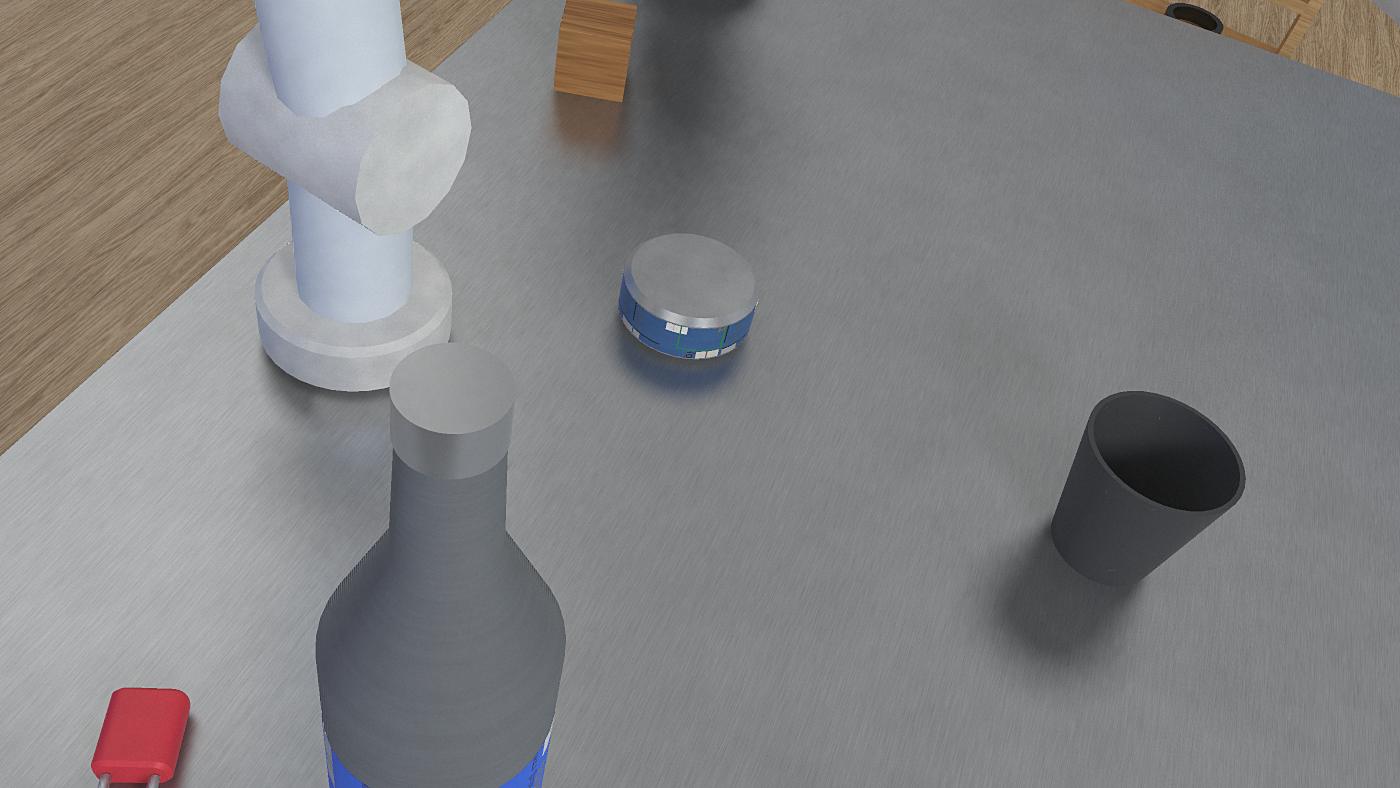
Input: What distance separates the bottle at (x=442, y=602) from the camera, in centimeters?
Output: 32.9 cm.
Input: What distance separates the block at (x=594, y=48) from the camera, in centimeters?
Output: 88.1 cm.
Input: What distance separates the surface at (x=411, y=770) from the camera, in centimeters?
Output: 35.8 cm.
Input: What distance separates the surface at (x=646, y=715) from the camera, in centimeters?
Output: 57.4 cm.
